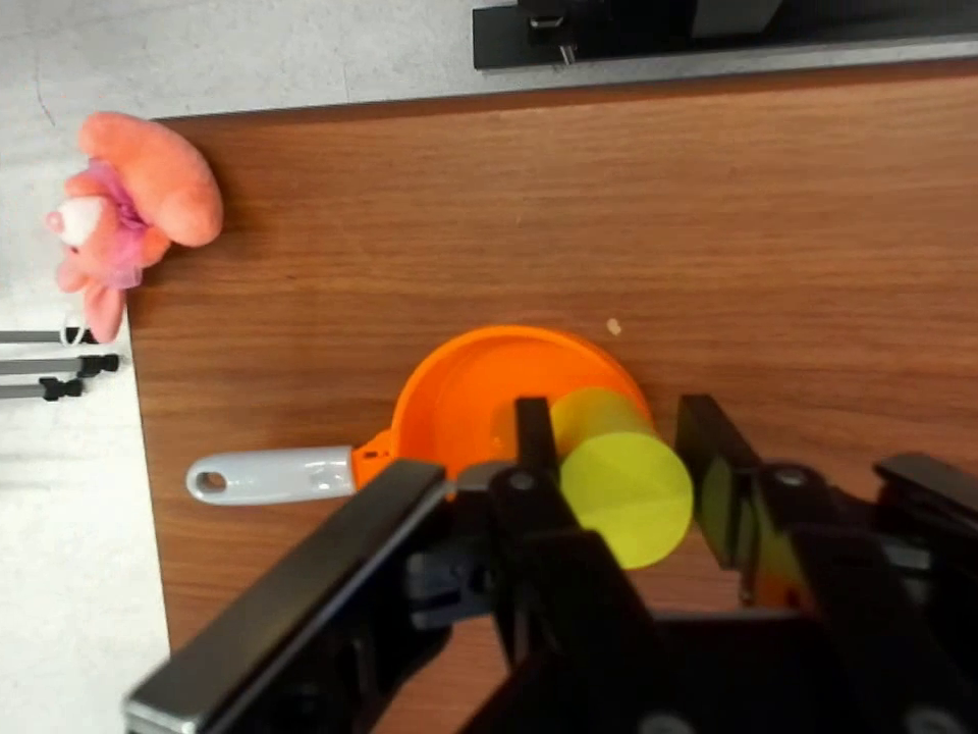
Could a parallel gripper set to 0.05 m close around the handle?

yes

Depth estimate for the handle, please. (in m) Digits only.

0.269

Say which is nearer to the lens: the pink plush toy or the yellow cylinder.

yellow cylinder

